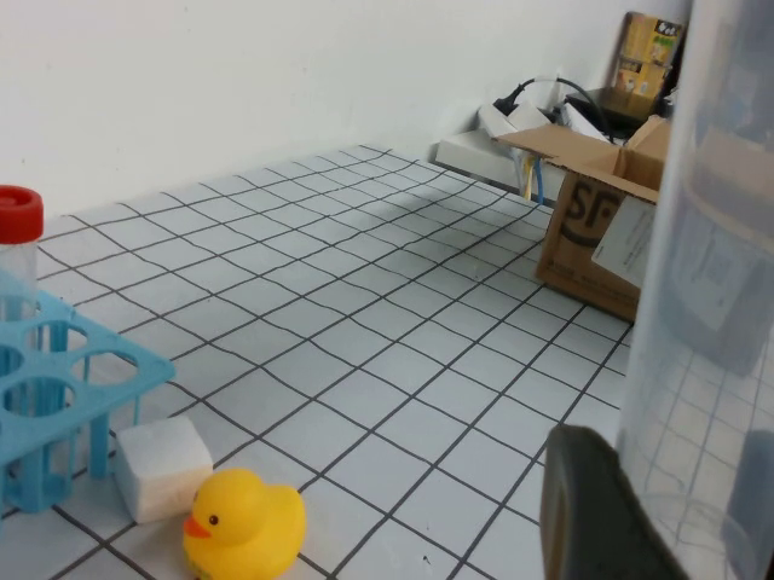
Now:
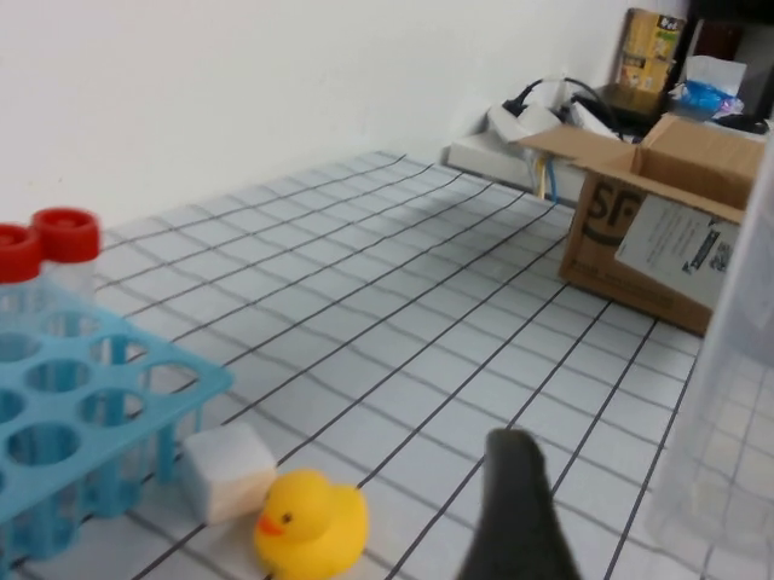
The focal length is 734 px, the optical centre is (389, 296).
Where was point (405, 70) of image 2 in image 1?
[392, 64]
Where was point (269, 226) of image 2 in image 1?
[241, 216]
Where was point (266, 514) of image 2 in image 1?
[194, 514]
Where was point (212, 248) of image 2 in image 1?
[178, 236]
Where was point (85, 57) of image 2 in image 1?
[49, 35]
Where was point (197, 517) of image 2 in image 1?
[129, 516]
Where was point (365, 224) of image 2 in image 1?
[342, 217]
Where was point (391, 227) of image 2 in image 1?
[367, 222]
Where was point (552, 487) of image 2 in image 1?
[506, 493]
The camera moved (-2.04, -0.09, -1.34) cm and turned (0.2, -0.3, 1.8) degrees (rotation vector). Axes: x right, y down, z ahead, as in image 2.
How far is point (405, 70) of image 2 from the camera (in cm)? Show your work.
In image 1: (392, 64)
Lens distortion: small
Without the rotation = (392, 64) rotated by (-0.2, 0.3, -1.8) degrees = (389, 67)
Shift in x = 389 − 405 = -16 px
Pixels from centre = 389 − 389 = 0 px
Depth = (focal length × move right − pixels from centre × move ahead) / shift = (734 × (-2.04) − 0 × (-1.34)) / (-16) = (-1497.36 − 0) / (-16) = -1497.36 / (-16) = 93.6 cm
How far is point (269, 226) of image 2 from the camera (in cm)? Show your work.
In image 1: (241, 216)
Lens distortion: small
Without the rotation = (241, 216) rotated by (-0.2, 0.3, -1.8) degrees = (243, 223)
Shift in x = 243 − 269 = -26 px
Pixels from centre = 243 − 389 = -146 px
Depth = (focal length × move right − pixels from centre × move ahead) / shift = (734 × (-2.04) − (-146) × (-1.34)) / (-26) = (-1497.36 − 195.64) / (-26) = -1693 / (-26) = 65.1 cm
